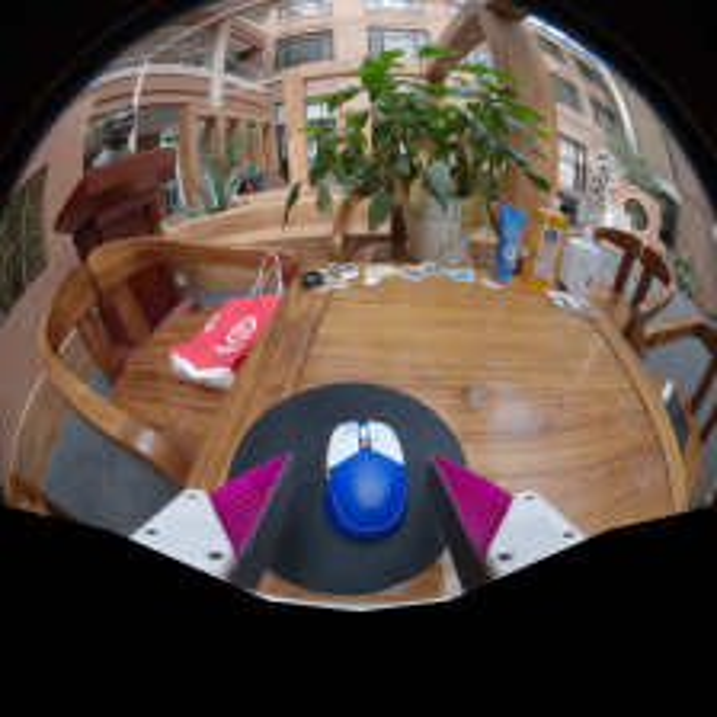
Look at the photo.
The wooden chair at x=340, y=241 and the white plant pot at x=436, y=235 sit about 33.2cm from each other.
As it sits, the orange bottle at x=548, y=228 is 16.9cm tall.
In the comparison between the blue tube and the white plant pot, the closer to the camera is the blue tube.
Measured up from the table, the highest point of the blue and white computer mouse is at 3.9cm.
